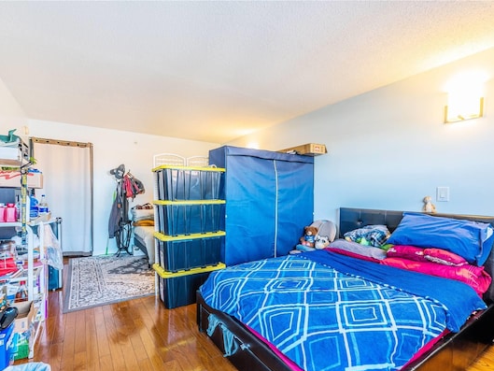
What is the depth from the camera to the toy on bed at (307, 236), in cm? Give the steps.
Opposite edges: (312, 225), (306, 246)
Actual span across the view ≈ 30.3 cm
Apparent span = √((312 − 306)² + (246 − 225)²) = 22 px
Focal length ≈ 250 px
Distance = focal length × actual span / apparent span = 250 × 30.3 / 22 = 344.3 cm
